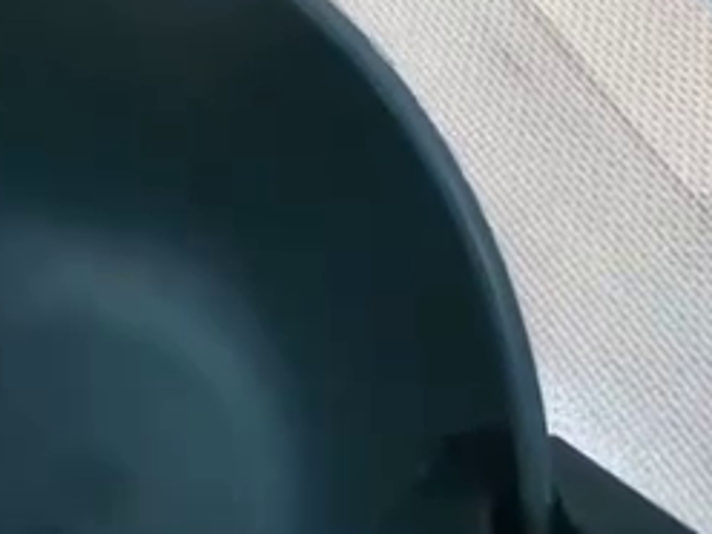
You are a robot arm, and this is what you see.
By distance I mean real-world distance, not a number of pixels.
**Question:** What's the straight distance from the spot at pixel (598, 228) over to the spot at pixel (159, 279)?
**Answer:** approx 86 millimetres

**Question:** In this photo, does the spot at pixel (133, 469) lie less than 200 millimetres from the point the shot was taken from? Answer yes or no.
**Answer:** Yes.

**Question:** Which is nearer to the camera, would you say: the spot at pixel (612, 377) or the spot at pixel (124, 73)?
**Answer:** The spot at pixel (124, 73) is closer to the camera.

